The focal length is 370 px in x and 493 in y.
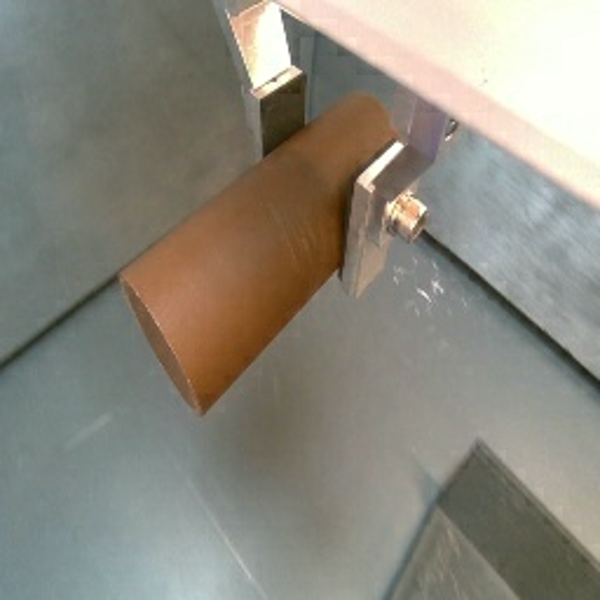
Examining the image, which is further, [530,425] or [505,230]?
[505,230]

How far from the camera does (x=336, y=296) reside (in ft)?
0.981

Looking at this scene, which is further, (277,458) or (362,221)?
(277,458)

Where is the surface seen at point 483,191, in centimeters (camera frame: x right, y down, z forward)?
(16.1, -7.1, 30.8)

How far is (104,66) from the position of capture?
265mm

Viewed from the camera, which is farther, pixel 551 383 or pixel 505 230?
pixel 505 230

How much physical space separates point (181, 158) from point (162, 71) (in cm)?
5.1

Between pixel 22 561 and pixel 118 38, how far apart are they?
0.864ft

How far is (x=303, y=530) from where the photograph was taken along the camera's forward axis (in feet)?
0.724

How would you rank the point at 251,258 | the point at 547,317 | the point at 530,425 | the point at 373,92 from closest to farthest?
the point at 251,258 < the point at 530,425 < the point at 547,317 < the point at 373,92

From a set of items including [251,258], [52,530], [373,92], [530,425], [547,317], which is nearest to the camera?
[251,258]

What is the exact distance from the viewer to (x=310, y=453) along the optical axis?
0.792 ft

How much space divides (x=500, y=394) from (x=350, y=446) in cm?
12.1

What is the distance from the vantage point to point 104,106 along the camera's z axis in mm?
267

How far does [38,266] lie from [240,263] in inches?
8.31

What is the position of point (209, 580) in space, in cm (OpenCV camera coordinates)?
(-4.7, 11.7, 20.5)

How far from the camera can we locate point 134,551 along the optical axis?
0.208m

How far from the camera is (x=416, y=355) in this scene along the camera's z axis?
281 millimetres

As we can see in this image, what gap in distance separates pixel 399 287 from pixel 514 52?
255mm

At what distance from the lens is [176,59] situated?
294 millimetres

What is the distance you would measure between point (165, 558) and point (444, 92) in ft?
0.727

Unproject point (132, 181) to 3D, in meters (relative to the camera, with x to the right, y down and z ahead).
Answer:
(-0.124, -0.070, 0.283)

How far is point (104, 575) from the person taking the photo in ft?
0.661
